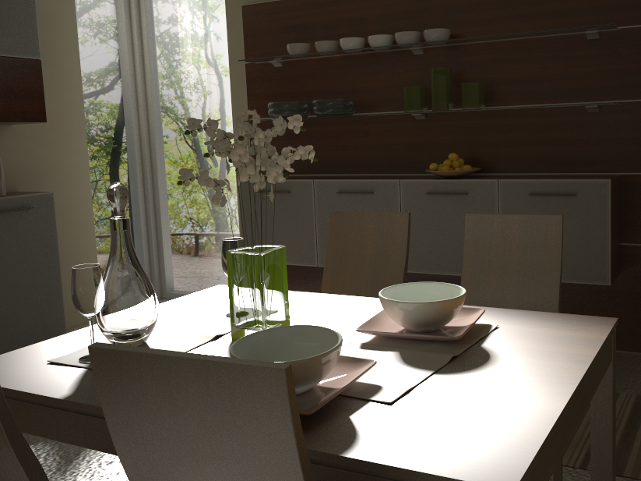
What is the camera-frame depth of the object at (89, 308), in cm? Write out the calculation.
Edges: (87, 263), (87, 364)
True size parallel to the image plane ≈ 24.9 cm
Size in the image = 364 - 263 = 101 px
Focal length ≈ 690 px
Depth = focal length * true size / size in the image = 690 * 24.9 / 101 = 170.1 cm
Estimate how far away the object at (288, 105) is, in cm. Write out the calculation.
Edges: (267, 106), (309, 106)
True size parallel to the image plane ≈ 28.0 cm
Size in the image = 309 - 267 = 42 px
Depth = focal length * true size / size in the image = 690 * 28.0 / 42 = 460.0 cm
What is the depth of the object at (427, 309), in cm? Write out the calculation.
Edges: (378, 295), (465, 295)
True size parallel to the image plane ≈ 23.3 cm
Size in the image = 465 - 378 = 87 px
Depth = focal length * true size / size in the image = 690 * 23.3 / 87 = 184.8 cm
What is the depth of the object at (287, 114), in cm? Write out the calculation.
Edges: (268, 114), (310, 112)
True size parallel to the image plane ≈ 28.0 cm
Size in the image = sqrt((310 - 268)^2 + (114 - 112)^2) = 42 px
Depth = focal length * true size / size in the image = 690 * 28.0 / 42 = 460.0 cm
